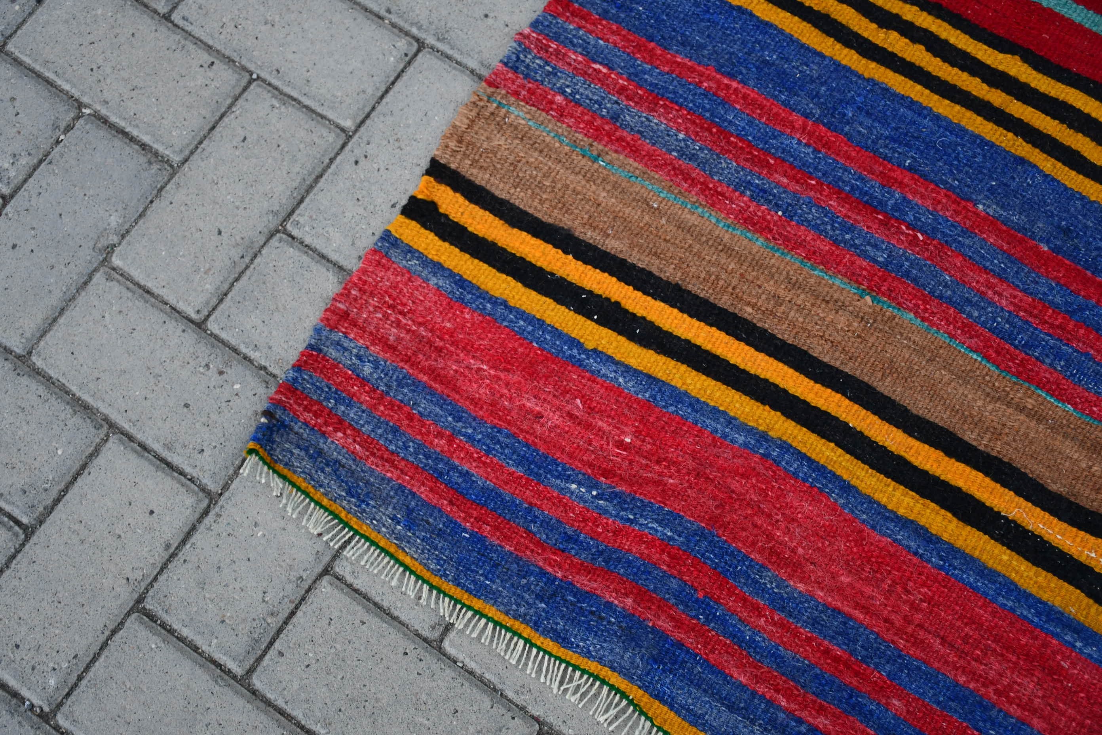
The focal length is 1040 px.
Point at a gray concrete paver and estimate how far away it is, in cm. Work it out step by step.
Position in the image: (227, 200)
Edge pixels: (152, 289), (304, 110)
Size in pixels = √((304 - 152)² + (289 - 110)²) = 235 px
Physical size ≈ 19.6 cm
Depth = focal length × physical size / size in pixels = 1040 × 19.6 / 235 = 86.7 cm
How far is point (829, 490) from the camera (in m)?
0.809
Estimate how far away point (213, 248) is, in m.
0.862
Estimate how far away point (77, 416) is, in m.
0.841
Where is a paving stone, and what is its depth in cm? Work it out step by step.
Position in the image: (158, 377)
Edge pixels: (65, 313), (246, 441)
Size in pixels = √((246 - 65)² + (441 - 313)²) = 222 px
Physical size ≈ 17.9 cm
Depth = focal length × physical size / size in pixels = 1040 × 17.9 / 222 = 83.9 cm
